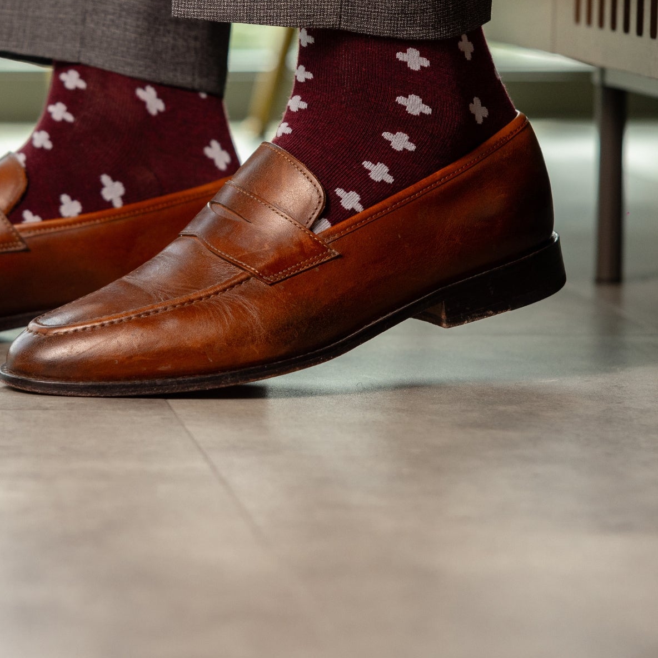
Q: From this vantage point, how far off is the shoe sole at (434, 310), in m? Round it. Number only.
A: 1.01
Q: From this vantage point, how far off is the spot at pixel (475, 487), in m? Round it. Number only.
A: 0.84
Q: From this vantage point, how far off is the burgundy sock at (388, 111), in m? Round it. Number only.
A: 0.99
